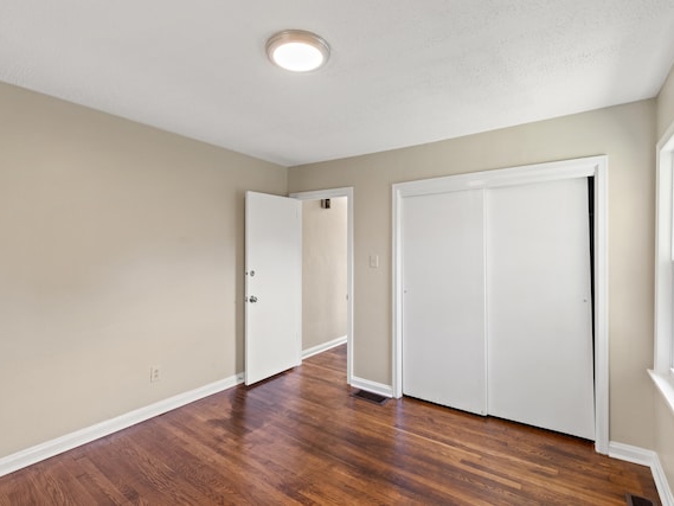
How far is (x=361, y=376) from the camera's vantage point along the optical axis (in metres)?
3.50

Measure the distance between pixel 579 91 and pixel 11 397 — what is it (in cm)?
396

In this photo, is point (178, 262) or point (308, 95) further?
point (178, 262)

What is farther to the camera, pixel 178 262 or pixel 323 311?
pixel 323 311

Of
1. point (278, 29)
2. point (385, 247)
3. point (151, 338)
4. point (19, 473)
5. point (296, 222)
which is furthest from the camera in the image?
point (296, 222)

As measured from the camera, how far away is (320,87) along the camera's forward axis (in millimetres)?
2106

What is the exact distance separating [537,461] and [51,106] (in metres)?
3.93

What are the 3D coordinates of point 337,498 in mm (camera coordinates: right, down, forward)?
(-3, 1360, 1947)

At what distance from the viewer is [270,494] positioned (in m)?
1.96

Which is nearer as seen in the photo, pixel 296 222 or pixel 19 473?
pixel 19 473

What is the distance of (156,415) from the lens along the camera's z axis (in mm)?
2830

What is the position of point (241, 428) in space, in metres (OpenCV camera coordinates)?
(-0.74, 1.35, 2.67)

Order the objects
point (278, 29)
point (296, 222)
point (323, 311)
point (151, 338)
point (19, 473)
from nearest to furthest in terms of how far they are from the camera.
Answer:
point (278, 29) → point (19, 473) → point (151, 338) → point (296, 222) → point (323, 311)

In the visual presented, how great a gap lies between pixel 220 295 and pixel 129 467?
60.6 inches

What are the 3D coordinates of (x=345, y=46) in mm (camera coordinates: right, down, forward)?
(37, -996, 1699)

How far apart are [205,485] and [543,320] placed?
2.55m

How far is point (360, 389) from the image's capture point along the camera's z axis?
3.47 metres

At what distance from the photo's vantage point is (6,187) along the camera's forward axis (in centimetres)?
208

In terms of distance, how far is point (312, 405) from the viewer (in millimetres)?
3077

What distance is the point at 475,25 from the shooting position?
5.10ft

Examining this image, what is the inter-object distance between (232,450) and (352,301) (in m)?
1.70

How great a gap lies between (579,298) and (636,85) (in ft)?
4.52

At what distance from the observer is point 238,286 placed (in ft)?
11.7
